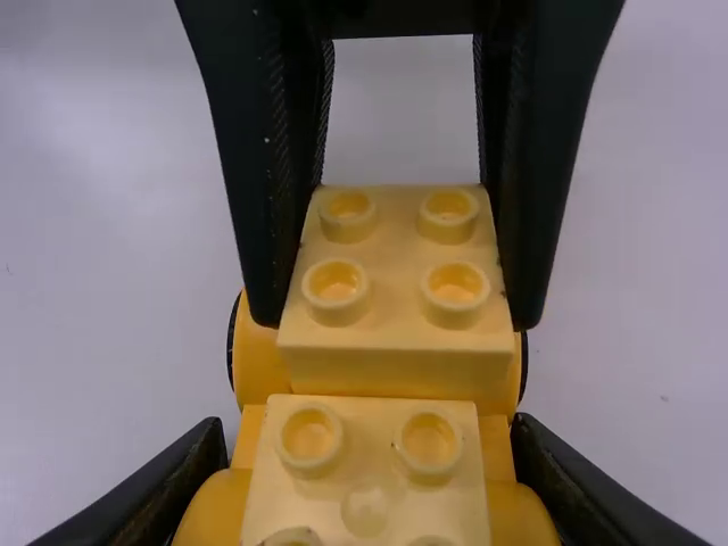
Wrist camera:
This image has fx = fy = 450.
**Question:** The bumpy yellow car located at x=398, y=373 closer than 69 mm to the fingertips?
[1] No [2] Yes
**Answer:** 2

